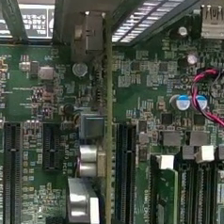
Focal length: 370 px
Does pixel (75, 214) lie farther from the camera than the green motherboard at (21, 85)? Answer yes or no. no
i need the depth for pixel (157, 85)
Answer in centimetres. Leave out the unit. 21.2
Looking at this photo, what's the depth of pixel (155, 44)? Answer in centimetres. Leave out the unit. 21.1
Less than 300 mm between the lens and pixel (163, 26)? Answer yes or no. yes
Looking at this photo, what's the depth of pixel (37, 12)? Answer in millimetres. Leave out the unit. 142
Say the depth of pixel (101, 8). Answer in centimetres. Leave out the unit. 13.0
